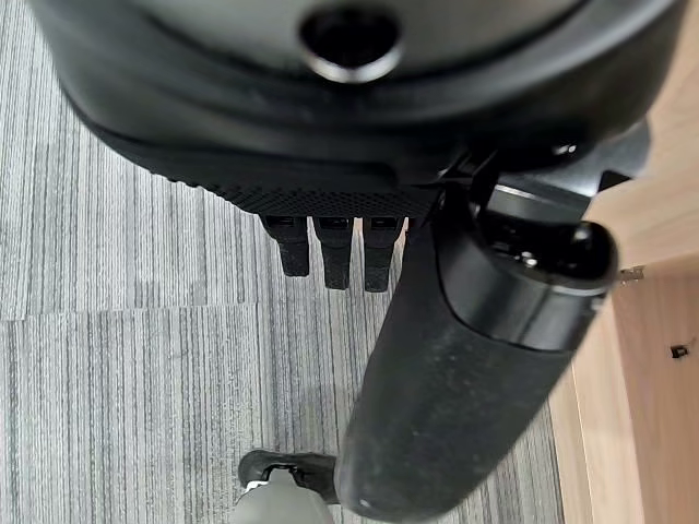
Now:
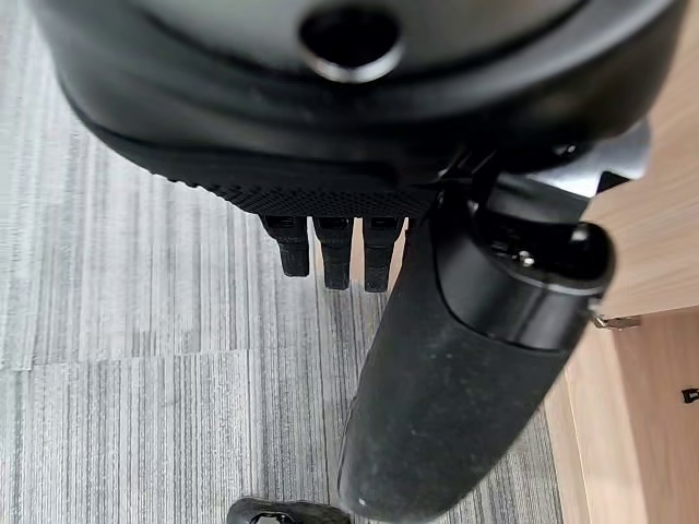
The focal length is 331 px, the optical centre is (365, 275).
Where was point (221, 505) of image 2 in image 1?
[231, 458]
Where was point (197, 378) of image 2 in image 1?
[204, 331]
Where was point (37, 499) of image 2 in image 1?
[36, 454]
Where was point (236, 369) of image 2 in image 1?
[245, 322]
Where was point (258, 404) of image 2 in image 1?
[268, 358]
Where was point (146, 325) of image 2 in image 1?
[149, 275]
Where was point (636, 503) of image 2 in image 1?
[628, 451]
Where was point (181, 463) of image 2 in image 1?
[190, 416]
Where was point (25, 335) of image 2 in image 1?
[17, 283]
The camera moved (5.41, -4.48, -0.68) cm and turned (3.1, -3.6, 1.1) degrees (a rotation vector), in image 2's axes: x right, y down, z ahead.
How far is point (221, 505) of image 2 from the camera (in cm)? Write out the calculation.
Match in image 1: (231, 458)
Lens distortion: small
Corrected for the turn = (231, 458) rotated by (-3.1, 3.6, -1.1) degrees = (254, 480)
Shift in x = 254 - 221 = 33 px
Pixels from centre = 254 - 365 = -111 px
Depth = (focal length * move right - pixels from centre * move ahead) / shift = (331 * 5.41 - (-111) * (-0.68)) / 33 = (1790.71 - 75.48) / 33 = 1715.23 / 33 = 52.0 cm
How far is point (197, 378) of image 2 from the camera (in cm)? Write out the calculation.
Match in image 1: (204, 331)
Lens distortion: small
Corrected for the turn = (204, 331) rotated by (-3.1, 3.6, -1.1) degrees = (229, 351)
Shift in x = 229 - 197 = 32 px
Pixels from centre = 229 - 365 = -136 px
Depth = (focal length * move right - pixels from centre * move ahead) / shift = (331 * 5.41 - (-136) * (-0.68)) / 32 = (1790.71 - 92.48) / 32 = 1698.23 / 32 = 53.1 cm
